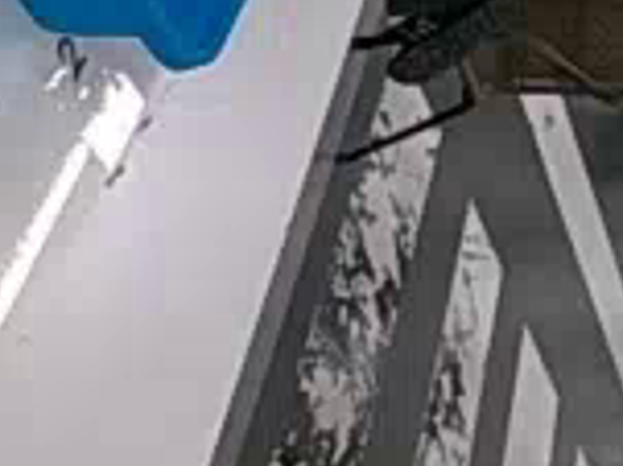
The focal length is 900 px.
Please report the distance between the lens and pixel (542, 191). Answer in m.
4.270 metres.
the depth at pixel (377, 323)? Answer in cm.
255.2 centimetres.
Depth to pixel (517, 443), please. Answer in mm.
3616 millimetres.
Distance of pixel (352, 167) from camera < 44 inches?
No.
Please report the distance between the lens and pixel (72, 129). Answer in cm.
39.4 centimetres.
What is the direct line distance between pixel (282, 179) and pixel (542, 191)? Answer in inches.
151.3 inches.
